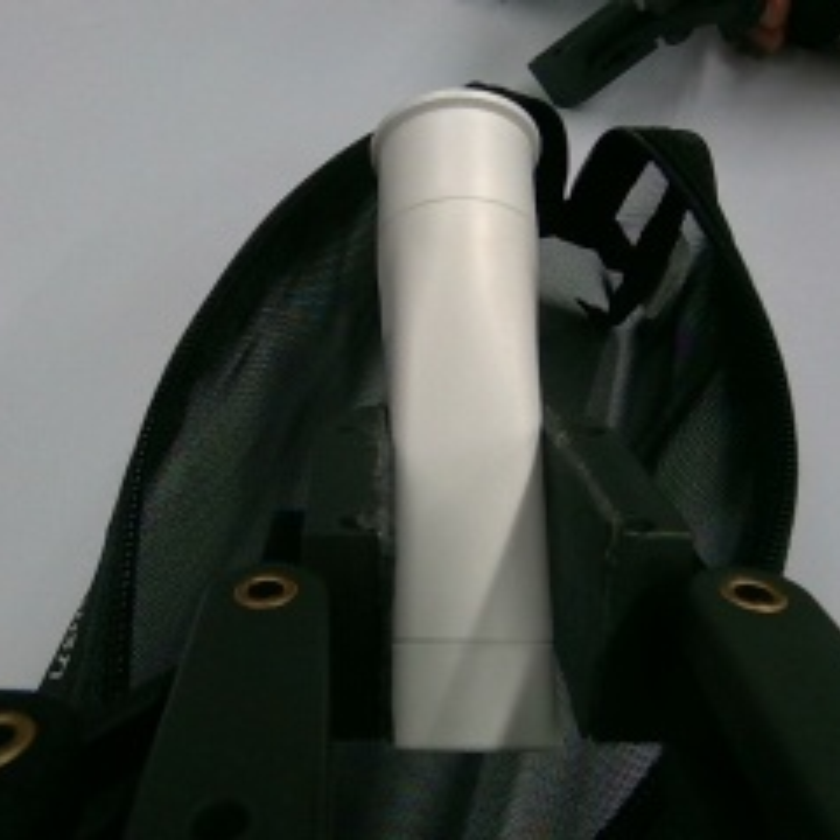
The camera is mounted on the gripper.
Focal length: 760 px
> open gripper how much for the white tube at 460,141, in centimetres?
2.0 cm.
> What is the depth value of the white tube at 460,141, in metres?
0.123 m.
